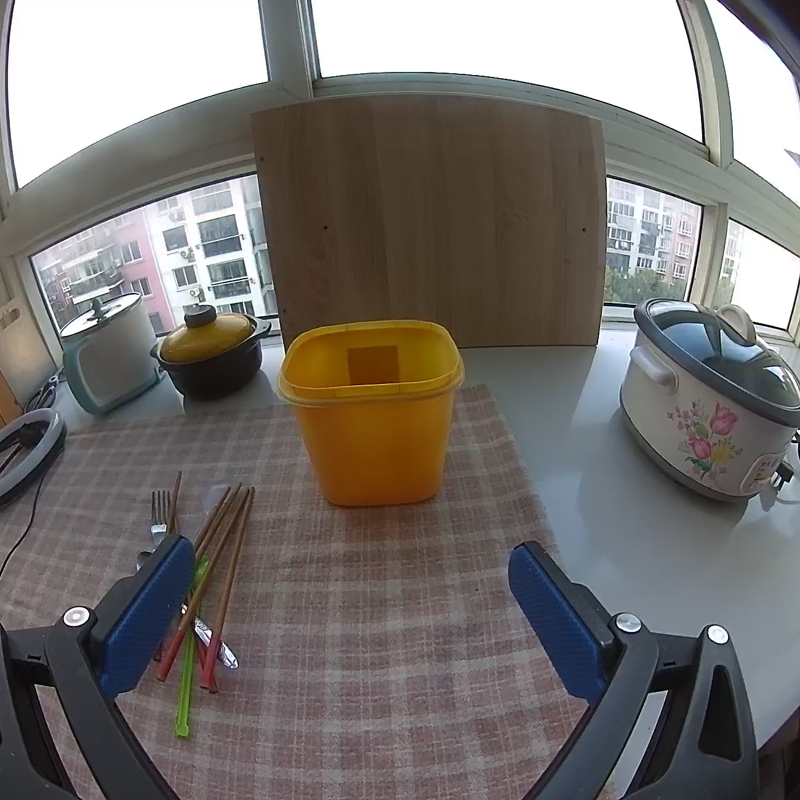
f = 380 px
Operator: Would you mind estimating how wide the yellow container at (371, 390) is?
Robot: 11.8 cm.
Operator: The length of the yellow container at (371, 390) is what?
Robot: 17.1 cm.
